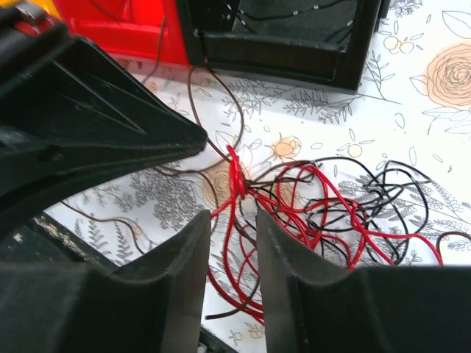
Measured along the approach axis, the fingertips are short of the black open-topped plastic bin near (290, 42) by 3.6 inches.
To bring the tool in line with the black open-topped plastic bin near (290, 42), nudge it right.
